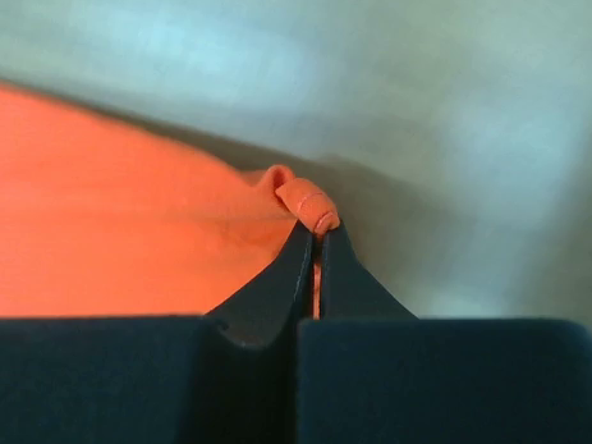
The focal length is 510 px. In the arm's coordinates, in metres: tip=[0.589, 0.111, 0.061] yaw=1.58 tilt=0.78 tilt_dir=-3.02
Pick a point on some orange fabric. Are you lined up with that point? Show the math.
Orange fabric: pixel (58, 200)
Spot straight below the gripper: (337, 208)
Error right in the picture ≈ -0.107 m
Error up in the picture ≈ 0.003 m
Picture right, in the arm's axes = (cos(yaw), sin(yaw)) = (cos(1.58), sin(1.58)) = (-0.009, 1.000)
Picture up, in the arm's axes = (-sin(yaw), cos(yaw)) = (-1.000, -0.009)
Move = error right · picture right + error up · picture up = -0.107 · (-0.009, 1.000) + 0.003 · (-1.000, -0.009) = (-0.002, -0.107) m
Goal = tip + move = (0.589, 0.111) + (-0.002, -0.107) = (0.587, 0.004) m
Distance to move = √((-0.002)² + (-0.107)²) = 0.107 m
Lined up (within 0.02 m)? 0.107 ≥ 0.02, so no
